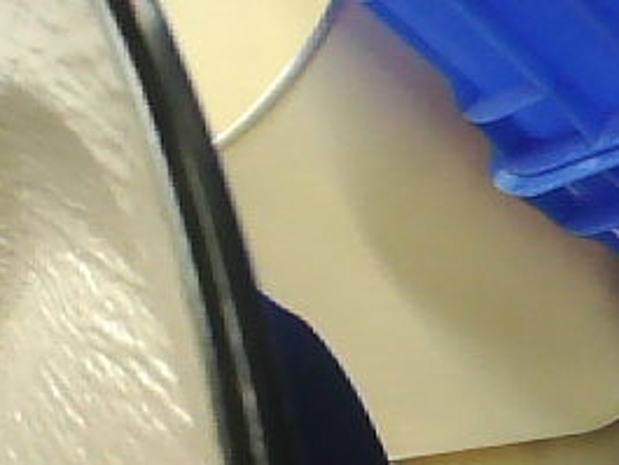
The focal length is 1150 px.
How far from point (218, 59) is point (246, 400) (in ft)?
1.947

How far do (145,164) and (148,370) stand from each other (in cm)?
6.2

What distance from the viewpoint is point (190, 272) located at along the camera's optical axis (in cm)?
10.6

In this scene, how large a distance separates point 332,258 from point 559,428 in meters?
0.147

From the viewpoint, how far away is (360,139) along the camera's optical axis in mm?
434

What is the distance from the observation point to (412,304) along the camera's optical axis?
1.647 feet

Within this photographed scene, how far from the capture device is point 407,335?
1.723 ft

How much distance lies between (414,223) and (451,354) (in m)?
0.093

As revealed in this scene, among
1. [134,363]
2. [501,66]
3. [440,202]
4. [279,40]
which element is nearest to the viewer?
[134,363]

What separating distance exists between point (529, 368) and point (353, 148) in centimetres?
14.7

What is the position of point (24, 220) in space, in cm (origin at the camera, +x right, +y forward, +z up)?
(-5.0, 20.2, 0.2)

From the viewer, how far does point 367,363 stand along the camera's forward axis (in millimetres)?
567

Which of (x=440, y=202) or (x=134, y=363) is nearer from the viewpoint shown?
(x=134, y=363)

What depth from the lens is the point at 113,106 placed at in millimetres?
151

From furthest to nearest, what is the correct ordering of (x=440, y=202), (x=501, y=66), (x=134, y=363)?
1. (x=440, y=202)
2. (x=501, y=66)
3. (x=134, y=363)

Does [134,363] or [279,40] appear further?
[279,40]

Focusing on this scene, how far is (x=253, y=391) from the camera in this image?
10.1cm

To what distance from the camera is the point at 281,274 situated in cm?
51.6

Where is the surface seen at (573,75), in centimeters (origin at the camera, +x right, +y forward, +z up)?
(8.0, 35.6, 4.7)

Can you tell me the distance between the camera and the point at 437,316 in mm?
503

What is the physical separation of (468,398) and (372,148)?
173mm

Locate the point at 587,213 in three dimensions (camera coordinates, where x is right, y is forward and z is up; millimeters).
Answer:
(92, 390, 6)
